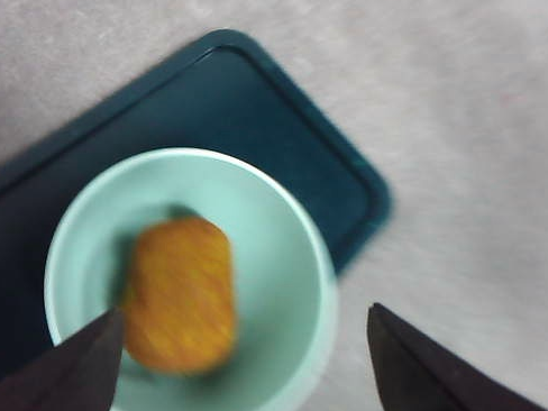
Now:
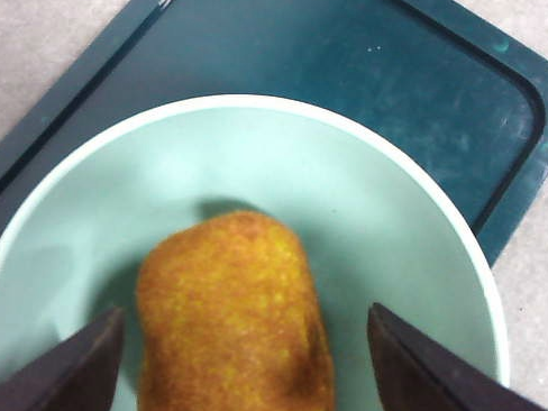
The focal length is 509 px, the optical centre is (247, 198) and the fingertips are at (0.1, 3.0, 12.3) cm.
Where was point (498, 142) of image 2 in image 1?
[346, 215]
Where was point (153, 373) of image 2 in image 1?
[137, 296]
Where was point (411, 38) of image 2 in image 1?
[310, 144]
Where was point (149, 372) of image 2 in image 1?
[138, 292]
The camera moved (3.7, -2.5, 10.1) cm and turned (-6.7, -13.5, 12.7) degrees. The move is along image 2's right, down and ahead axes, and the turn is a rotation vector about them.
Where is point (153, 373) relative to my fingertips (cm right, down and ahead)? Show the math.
Same point in image 1: (137, 296)
Lens distortion: small
Corrected for the turn = (137, 296) rotated by (6.7, 13.5, -12.7) degrees = (275, 242)
Parallax in y = 242 - 373 = -131 px
Pixels from centre = 242 - 198 = 44 px
Depth = (focal length × move down - pixels from centre × move ahead) / parallax = (509 × (-2.5) - 44 × 10.1) / (-131) = (-1272.5 - 444.4) / (-131) = -1716.9 / (-131) = 13.1 cm
Right of the camera = (x - centre x) × depth / focal length = (153 - 247) × 13.1 / 509 = -2.4 cm
Down from the camera = (y - centre y) × depth / focal length = (373 - 198) × 13.1 / 509 = 4.5 cm
From the fingertips = (right, down, depth) - fingertips = (-2.4, 4.5, 13.1) - (0.1, 3.0, 12.3) = (-2.5, 1.5, 0.8) cm
Between the fingers? maybe
